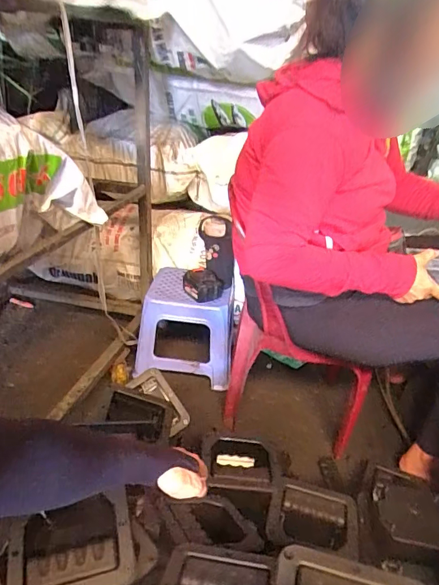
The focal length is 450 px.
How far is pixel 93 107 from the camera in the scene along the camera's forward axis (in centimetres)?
214.4

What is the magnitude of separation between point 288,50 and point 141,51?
47.0 cm

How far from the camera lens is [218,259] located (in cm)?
132.2

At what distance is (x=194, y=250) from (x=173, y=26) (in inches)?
25.68

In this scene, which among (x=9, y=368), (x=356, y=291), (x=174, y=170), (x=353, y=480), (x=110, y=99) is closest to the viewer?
(x=356, y=291)

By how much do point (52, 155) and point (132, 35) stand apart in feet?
2.040

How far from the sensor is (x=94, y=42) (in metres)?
1.382

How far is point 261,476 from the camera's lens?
2.664ft

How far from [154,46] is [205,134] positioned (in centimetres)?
37.5

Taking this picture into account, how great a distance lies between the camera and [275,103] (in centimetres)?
80.7

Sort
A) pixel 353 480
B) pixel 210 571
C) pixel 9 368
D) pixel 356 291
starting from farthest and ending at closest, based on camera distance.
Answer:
1. pixel 9 368
2. pixel 353 480
3. pixel 356 291
4. pixel 210 571

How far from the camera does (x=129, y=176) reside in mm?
1637

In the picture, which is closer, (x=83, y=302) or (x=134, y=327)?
(x=134, y=327)

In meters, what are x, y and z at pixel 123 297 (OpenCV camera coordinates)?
(-0.341, 0.017, 1.595)

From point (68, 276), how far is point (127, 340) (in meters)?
0.491

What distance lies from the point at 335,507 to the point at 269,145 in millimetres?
642

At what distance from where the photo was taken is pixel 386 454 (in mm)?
1148

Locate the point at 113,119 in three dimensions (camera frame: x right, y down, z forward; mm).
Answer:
(-352, -574, 1491)

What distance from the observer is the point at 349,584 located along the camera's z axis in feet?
1.407

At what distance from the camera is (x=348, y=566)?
1.460 ft

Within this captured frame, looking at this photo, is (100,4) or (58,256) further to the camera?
(58,256)

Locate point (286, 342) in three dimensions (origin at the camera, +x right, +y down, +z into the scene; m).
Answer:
(0.150, 0.111, 1.004)
